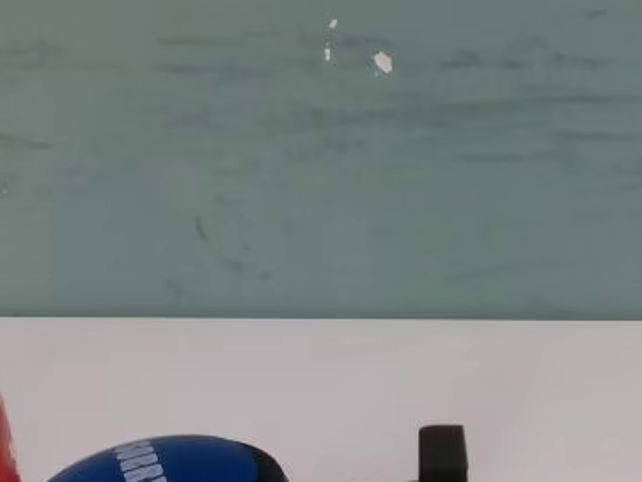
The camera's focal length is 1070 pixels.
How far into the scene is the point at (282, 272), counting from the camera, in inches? 21.2 inches
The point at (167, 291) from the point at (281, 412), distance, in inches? 5.9 inches
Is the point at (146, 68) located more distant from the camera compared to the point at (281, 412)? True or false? true
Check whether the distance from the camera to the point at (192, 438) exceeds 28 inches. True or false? false
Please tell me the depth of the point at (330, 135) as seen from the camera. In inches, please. 20.0 inches
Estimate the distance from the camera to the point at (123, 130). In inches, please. 21.4 inches
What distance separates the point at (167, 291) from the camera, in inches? 22.3 inches
